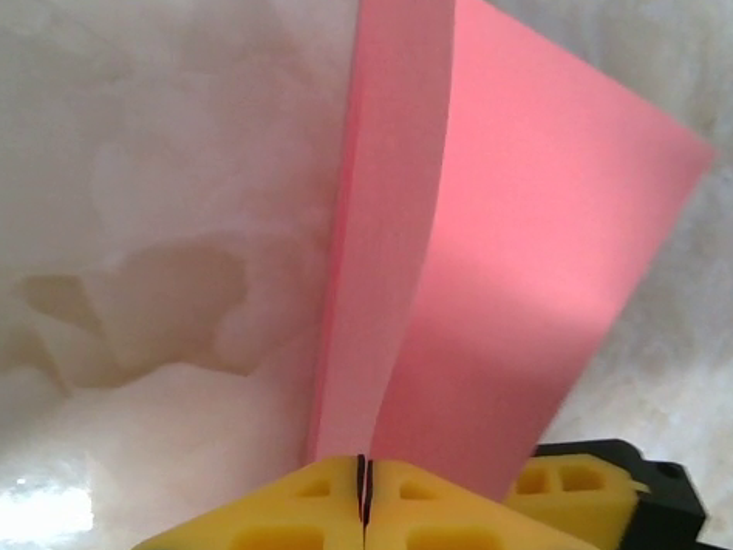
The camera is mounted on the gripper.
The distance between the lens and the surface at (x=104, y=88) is 9.7 centimetres.
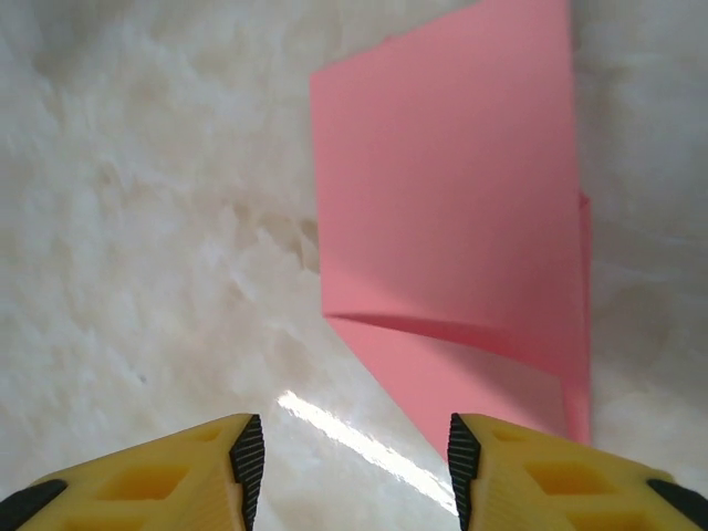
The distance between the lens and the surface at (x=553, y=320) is 13.0 centimetres.
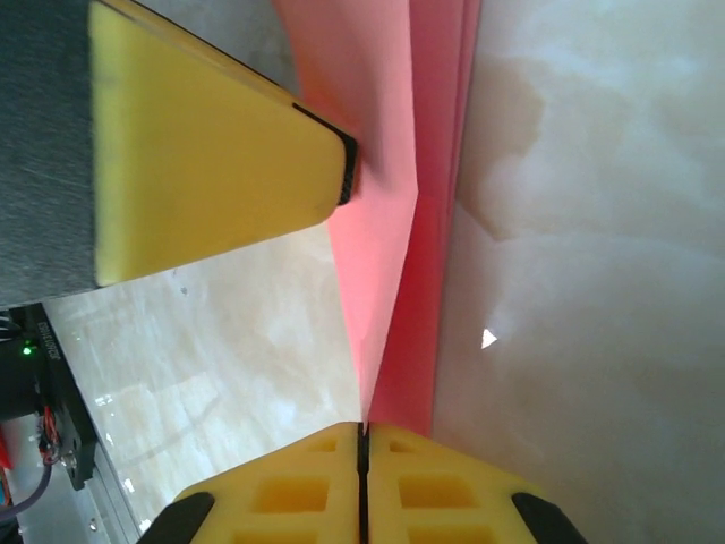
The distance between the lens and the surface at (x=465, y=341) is 8.9 centimetres.
